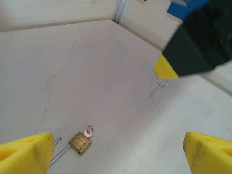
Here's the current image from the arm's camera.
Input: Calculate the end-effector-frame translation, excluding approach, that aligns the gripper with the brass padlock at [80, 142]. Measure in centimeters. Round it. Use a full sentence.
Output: In the wrist camera view, aligning the jaws with the brass padlock at [80, 142] takes a move of 6 cm left and 11 cm down.
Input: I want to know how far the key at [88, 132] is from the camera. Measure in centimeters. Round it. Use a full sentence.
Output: The distance between the lens and the key at [88, 132] is 26 cm.
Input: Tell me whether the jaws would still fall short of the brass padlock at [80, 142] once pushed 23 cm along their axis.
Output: Nope
